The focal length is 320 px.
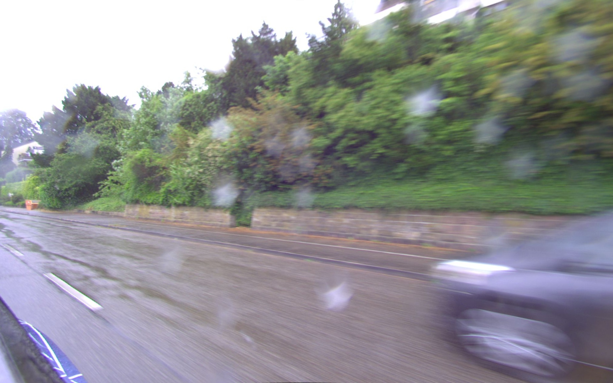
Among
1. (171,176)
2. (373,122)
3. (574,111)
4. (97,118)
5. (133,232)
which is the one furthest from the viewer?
(97,118)

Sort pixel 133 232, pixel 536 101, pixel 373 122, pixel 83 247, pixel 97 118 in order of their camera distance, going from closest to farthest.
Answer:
1. pixel 536 101
2. pixel 373 122
3. pixel 83 247
4. pixel 133 232
5. pixel 97 118

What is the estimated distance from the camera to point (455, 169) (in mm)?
8763

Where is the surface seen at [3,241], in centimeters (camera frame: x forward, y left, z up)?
(1094, 1025, -171)

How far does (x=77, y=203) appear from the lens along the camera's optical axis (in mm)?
30896

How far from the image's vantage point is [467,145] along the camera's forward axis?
27.9ft

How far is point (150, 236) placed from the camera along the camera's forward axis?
497 inches

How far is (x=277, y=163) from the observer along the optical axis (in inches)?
453

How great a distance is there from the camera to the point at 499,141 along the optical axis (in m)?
8.14

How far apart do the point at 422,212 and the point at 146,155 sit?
55.1 ft

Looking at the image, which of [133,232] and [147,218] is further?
[147,218]

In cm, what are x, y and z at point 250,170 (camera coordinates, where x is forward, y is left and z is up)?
(1314, 213, 81)

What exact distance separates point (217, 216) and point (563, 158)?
1276cm

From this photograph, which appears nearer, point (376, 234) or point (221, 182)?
point (376, 234)

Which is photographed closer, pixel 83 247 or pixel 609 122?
pixel 609 122

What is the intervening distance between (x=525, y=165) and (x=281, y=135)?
22.6 ft

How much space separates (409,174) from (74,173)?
1223 inches

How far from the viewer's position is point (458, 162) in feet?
28.7

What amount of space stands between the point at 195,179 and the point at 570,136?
550 inches

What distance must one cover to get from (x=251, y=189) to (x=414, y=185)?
293 inches

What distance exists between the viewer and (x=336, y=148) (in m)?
11.2

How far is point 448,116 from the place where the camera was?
32.5 feet

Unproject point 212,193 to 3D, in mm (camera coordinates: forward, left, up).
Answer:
(15011, 4223, -125)
